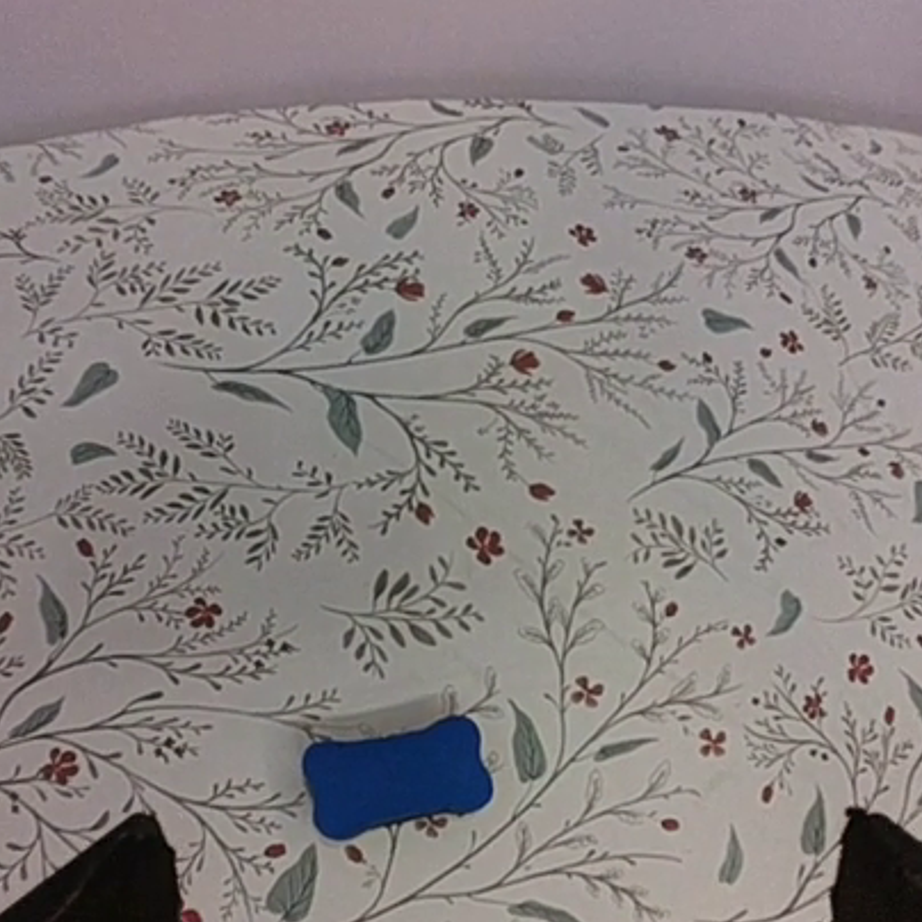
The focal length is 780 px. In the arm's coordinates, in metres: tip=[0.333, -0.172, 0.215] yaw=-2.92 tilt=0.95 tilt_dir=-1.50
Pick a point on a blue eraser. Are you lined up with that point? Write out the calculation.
Blue eraser: pixel (377, 781)
Where the gripper would land if lowered straight down: (396, 858)
Error right in the picture: about -0.009 m
Error up in the picture: about 0.030 m
Picture right, in the arm's axes = (cos(yaw), sin(yaw)) = (cos(-2.92), sin(-2.92)) = (-0.976, -0.220)
Picture up, in the arm's axes = (-sin(yaw), cos(yaw)) = (0.220, -0.976)
Move = error right * picture right + error up * picture up = -0.009 * (-0.976, -0.220) + 0.030 * (0.220, -0.976) = (0.015, -0.027) m
New position = tip + move = (0.333, -0.172) + (0.015, -0.027) = (0.348, -0.199) m
Length of the move = sqrt(0.015^2 + (-0.027)^2) = 0.031 m
Lined up (within 0.02 m)? 0.031 >= 0.02, so no
